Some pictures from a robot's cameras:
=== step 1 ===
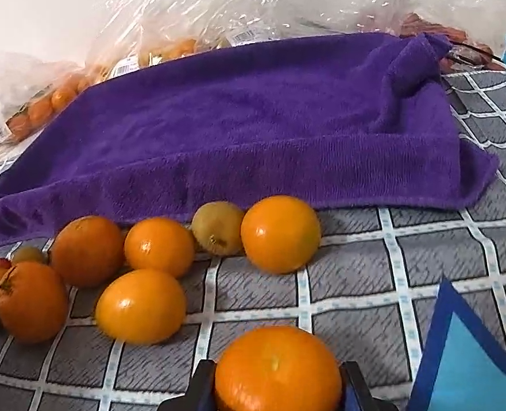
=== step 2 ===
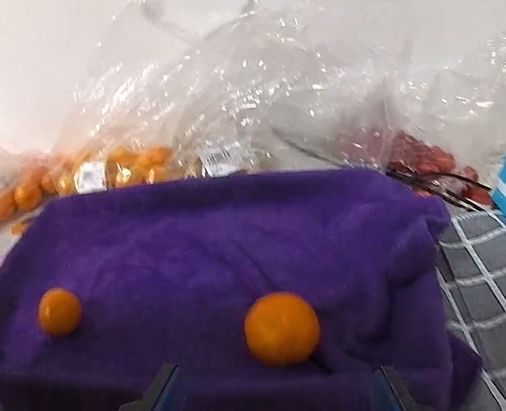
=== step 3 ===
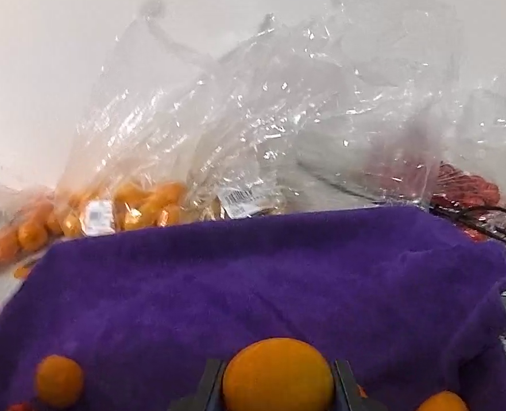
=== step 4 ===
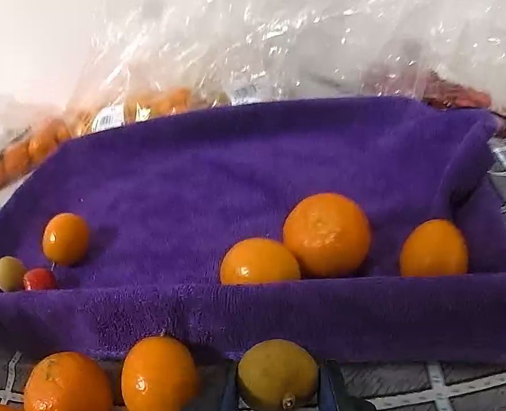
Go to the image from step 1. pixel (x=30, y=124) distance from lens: 17 inches
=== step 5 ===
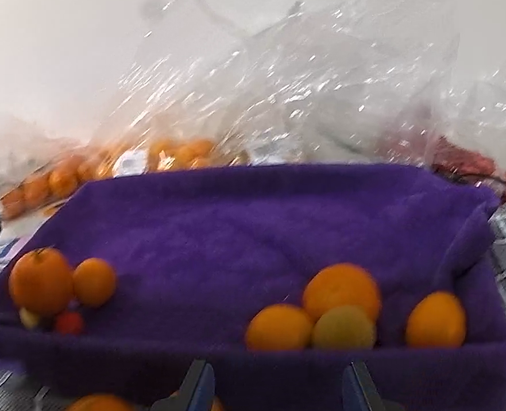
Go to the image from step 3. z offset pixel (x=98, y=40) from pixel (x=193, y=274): 4 inches
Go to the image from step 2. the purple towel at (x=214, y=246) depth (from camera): 11 inches
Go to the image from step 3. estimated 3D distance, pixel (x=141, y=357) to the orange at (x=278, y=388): 6 inches
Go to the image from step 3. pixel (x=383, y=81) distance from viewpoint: 9 inches
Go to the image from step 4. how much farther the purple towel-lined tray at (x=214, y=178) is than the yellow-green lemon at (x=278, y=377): 7 inches
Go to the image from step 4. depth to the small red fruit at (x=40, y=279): 7 inches
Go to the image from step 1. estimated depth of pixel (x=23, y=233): 9 inches
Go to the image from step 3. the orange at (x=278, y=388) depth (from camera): 3 inches
